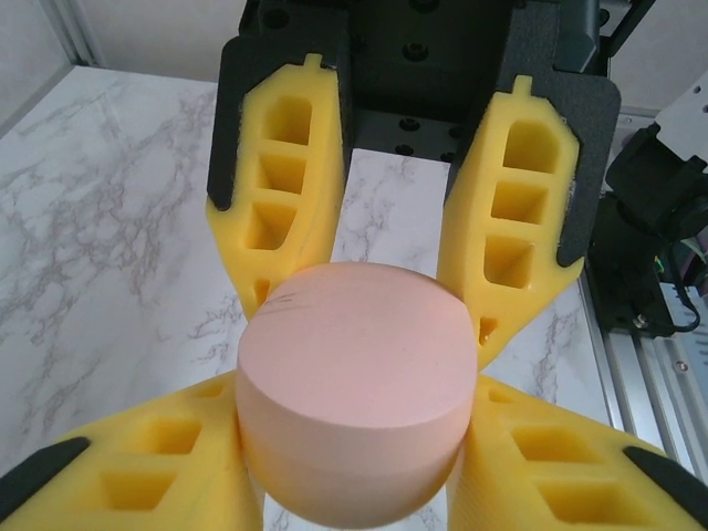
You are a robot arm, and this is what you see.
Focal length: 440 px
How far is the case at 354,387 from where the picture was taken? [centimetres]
About 6.3 centimetres.

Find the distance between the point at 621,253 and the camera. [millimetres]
About 441 millimetres.

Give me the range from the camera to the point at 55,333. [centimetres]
About 38.7 centimetres.

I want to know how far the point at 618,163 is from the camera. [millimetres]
About 392 millimetres.

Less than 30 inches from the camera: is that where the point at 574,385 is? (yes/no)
Yes.

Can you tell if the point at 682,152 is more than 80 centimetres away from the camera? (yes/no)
No.

